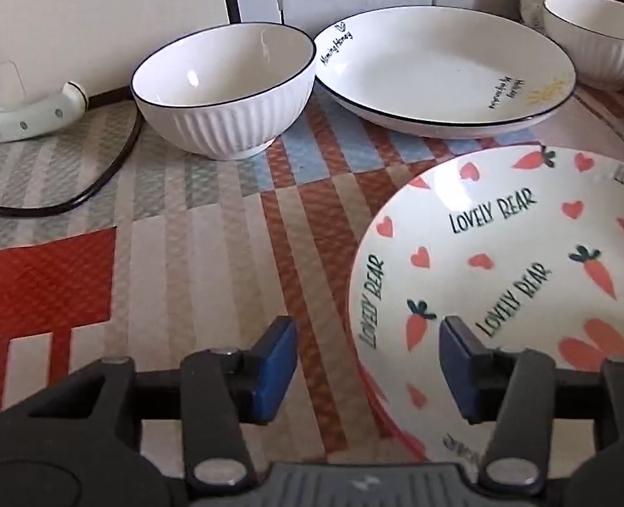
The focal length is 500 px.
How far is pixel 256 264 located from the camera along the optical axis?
255mm

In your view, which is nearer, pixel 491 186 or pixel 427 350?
pixel 427 350

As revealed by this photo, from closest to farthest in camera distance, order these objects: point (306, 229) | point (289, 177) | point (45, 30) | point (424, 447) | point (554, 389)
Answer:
point (554, 389) < point (424, 447) < point (306, 229) < point (289, 177) < point (45, 30)

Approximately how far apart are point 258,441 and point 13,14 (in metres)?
0.367

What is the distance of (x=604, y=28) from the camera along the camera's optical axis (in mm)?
363

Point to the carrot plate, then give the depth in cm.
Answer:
(545, 280), 22.0 cm

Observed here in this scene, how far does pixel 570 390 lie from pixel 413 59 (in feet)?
1.147

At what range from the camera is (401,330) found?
0.206 metres

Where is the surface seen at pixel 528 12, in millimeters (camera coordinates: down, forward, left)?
(-236, 414, -209)

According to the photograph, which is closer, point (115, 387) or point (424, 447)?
point (115, 387)

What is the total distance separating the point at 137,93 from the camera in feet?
0.920

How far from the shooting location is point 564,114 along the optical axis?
1.068 feet

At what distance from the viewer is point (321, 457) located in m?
0.185

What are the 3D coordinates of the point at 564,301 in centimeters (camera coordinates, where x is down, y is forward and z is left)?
(2.4, 21.2, -11.7)

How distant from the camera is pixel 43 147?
0.348m

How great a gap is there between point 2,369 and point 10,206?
133 mm

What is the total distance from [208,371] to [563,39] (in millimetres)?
370

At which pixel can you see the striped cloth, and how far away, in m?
(44, 280), 0.259 m

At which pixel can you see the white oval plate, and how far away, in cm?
[443, 69], 36.7 cm

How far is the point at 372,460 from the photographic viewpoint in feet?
0.593
